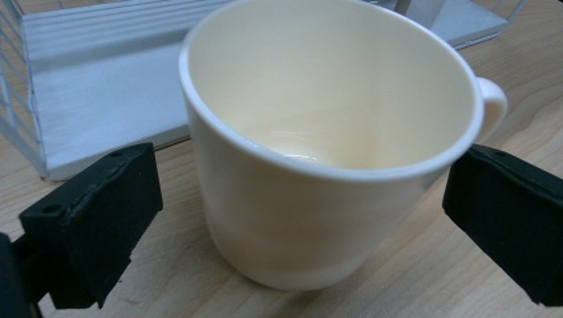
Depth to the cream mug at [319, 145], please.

It's roughly 15.6cm from the lens.

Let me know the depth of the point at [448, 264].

That's 14.4cm.

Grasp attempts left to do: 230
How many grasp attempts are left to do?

There are 230 grasp attempts left to do.

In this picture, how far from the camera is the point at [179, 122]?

Depth: 16.6cm.

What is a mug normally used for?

A mug is normally used for drinking hot drinks such as coffee or tea.

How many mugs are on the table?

There is one mug on the table.

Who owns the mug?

I can't tell from the photo who owns the mug.

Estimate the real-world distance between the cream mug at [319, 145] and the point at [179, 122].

About 8.1cm.

